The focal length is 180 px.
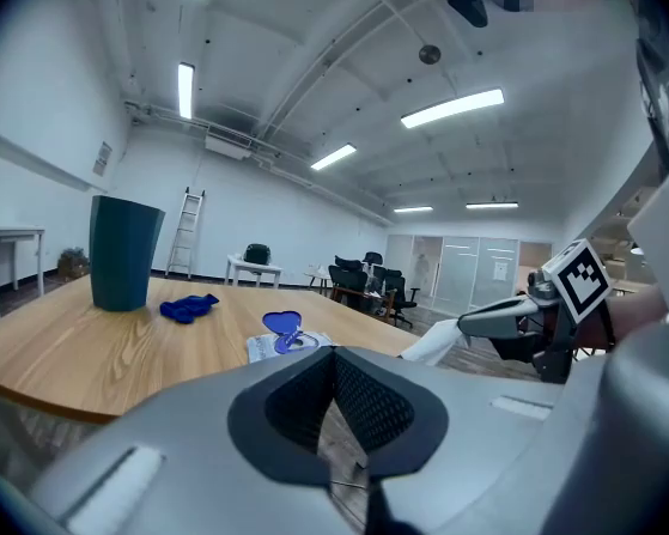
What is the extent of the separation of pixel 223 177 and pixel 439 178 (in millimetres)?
5655

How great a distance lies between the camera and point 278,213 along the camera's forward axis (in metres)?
4.32

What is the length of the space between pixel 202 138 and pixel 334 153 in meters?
3.00

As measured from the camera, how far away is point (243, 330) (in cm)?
45.0

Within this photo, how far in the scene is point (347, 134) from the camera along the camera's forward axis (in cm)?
328.9

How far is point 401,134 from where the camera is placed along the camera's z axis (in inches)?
118.01

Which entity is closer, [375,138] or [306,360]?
[306,360]

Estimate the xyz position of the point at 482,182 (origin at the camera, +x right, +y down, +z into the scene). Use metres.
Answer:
(3.921, -2.186, 3.663)

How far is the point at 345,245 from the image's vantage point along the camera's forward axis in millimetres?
5799

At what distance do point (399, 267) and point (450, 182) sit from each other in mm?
3272

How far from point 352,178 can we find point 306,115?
252.7 cm

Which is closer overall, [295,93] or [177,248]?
[295,93]

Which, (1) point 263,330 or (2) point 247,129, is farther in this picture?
(2) point 247,129

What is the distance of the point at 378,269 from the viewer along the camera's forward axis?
269.2cm

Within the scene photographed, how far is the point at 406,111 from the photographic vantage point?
2.36 m

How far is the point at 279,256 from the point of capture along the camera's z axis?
4.49 m

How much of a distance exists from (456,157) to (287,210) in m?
4.34

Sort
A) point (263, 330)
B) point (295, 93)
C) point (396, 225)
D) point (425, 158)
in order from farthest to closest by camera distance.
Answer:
point (396, 225), point (425, 158), point (295, 93), point (263, 330)

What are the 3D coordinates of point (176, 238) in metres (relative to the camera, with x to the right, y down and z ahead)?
(-3.250, -0.556, 2.958)

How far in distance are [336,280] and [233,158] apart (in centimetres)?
375.9

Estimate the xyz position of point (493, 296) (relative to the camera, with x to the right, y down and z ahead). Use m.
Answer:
(4.319, 0.830, 3.968)

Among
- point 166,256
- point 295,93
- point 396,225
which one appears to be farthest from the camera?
point 396,225

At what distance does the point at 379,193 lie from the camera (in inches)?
231.59
